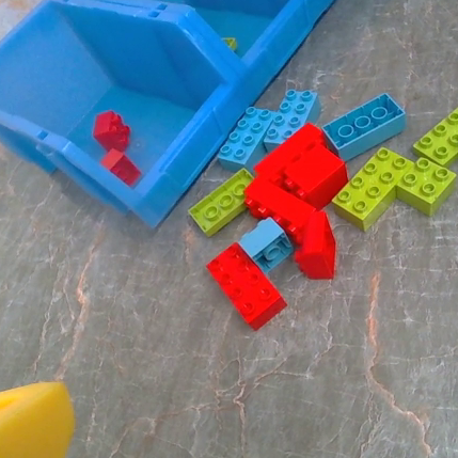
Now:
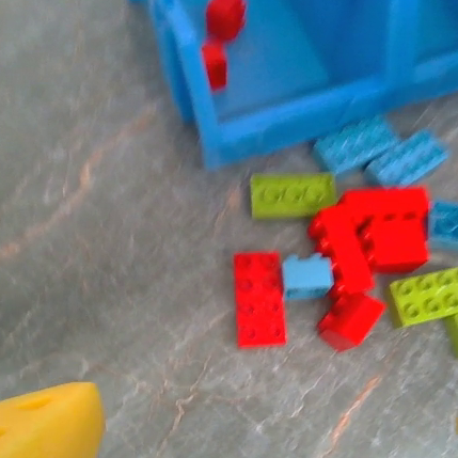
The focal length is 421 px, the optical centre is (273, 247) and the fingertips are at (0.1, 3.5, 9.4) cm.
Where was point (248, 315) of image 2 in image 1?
[239, 297]
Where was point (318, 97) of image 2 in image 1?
[190, 124]
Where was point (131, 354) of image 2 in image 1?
[181, 391]
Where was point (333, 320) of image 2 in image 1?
[299, 252]
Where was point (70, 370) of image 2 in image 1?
[144, 433]
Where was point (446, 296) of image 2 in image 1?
[379, 176]
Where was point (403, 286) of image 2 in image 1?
[341, 195]
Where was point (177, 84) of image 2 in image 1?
[99, 192]
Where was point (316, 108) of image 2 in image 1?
[195, 131]
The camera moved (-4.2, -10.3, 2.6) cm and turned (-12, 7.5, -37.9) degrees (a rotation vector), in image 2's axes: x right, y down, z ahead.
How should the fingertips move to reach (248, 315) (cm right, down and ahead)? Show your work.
Match in image 1: (239, 297)
Lens distortion: small
With the camera's turn undone = (239, 297) rotated by (12, -7.5, 37.9) degrees = (191, 165)
Disparity in y = 165 - 315 = -150 px
Pixels from centre = 165 - 247 = -82 px
Depth = (focal length * move down - pixels from centre * move ahead) / disparity = (421 * (-10.3) - (-82) * 2.6) / (-150) = (-4336.3 - (-213.2)) / (-150) = -4123.1 / (-150) = 27.5 cm
Right of the camera = (x - centre x) * depth / focal length = (248 - 273) * 27.5 / 421 = -1.6 cm
Down from the camera = (y - centre y) * depth / focal length = (315 - 247) * 27.5 / 421 = 4.4 cm
Offset = (right, down, depth) - fingertips = (-1.6, 4.4, 27.5) - (0.1, 3.5, 9.4) = (-1.7, 0.9, 18.1) cm
Between the fingers? no
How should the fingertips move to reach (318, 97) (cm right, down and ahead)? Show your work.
Match in image 1: (190, 124)
Lens distortion: small
With the camera's turn undone = (190, 124) rotated by (12, -7.5, 37.9) degrees = (260, -25)
Disparity in y = -25 - 97 = -122 px
Pixels from centre = -25 - 247 = -272 px
Depth = (focal length * move down - pixels from centre * move ahead) / disparity = (421 * (-10.3) - (-272) * 2.6) / (-122) = (-4336.3 - (-707.2)) / (-122) = -3629.1 / (-122) = 29.7 cm
Right of the camera = (x - centre x) * depth / focal length = (318 - 273) * 29.7 / 421 = 3.2 cm
Down from the camera = (y - centre y) * depth / focal length = (97 - 247) * 29.7 / 421 = -10.6 cm
Offset = (right, down, depth) - fingertips = (3.2, -10.6, 29.7) - (0.1, 3.5, 9.4) = (3.1, -14.1, 20.3) cm
Between the fingers? no
